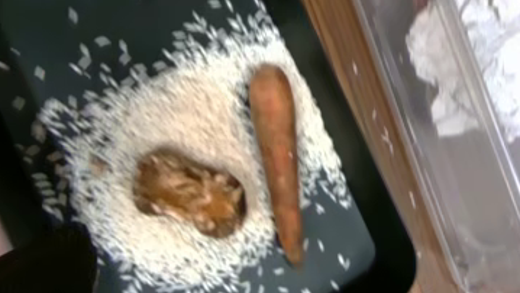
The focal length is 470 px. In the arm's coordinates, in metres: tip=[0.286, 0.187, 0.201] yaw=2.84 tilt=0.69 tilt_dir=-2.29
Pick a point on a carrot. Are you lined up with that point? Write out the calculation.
Carrot: at (270, 87)
Spot straight below the gripper: (214, 191)
Error right in the image ≈ 0.028 m
Error up in the image ≈ 0.061 m
Image right, in the arm's axes = (cos(yaw), sin(yaw)) = (cos(2.84), sin(2.84)) = (-0.955, 0.297)
Image up, in the arm's axes = (-sin(yaw), cos(yaw)) = (-0.297, -0.955)
Move = error right × image right + error up × image up = 0.028 × (-0.955, 0.297) + 0.061 × (-0.297, -0.955) = (-0.045, -0.050) m
New position = tip + move = (0.286, 0.187) + (-0.045, -0.050) = (0.241, 0.137) m
Length of the move = √((-0.045)² + (-0.050)²) = 0.067 m
Lined up (within 0.02 m)? 0.067 ≥ 0.02, so no
